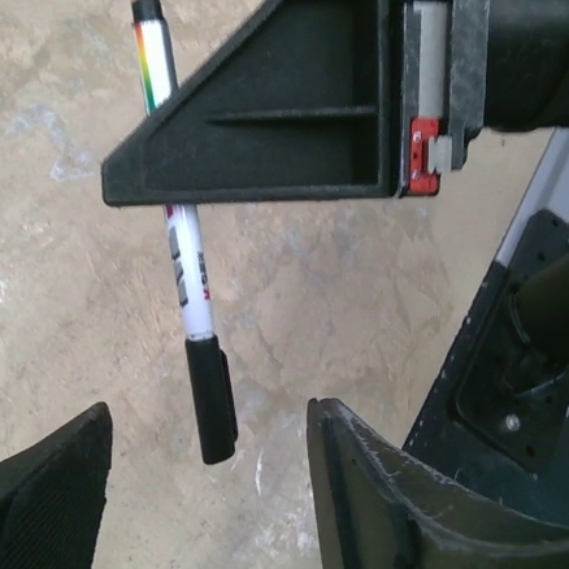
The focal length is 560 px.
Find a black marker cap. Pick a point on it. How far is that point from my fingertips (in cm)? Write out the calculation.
Where the fingertips would meet: at (218, 408), depth: about 14.8 cm
Black marker cap: at (207, 363), depth: about 17.3 cm
Ahead = object depth - fingertip depth = 17.3 - 14.8 = 2.5 cm
Right of the fingertips: about -0.5 cm
Down from the fingertips: about -1.0 cm
Straight-line distance = sqrt(ahead^2 + right^2 + down^2) = sqrt(2.5^2 + (-0.5)^2 + (-1.0)^2) = 2.7 cm
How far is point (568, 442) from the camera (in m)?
0.344
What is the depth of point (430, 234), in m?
0.386
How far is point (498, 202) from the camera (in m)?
0.423
